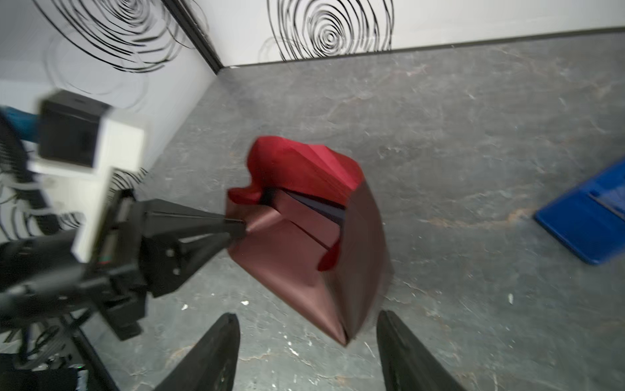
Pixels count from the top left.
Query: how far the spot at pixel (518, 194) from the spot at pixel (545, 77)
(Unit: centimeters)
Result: 18.9 centimeters
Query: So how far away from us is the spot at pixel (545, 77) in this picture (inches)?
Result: 12.9 inches
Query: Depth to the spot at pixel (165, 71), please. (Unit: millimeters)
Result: 646 millimeters
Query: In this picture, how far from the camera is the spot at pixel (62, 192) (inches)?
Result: 5.4 inches
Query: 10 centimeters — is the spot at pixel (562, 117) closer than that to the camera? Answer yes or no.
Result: No
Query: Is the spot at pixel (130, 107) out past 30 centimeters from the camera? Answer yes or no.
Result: Yes
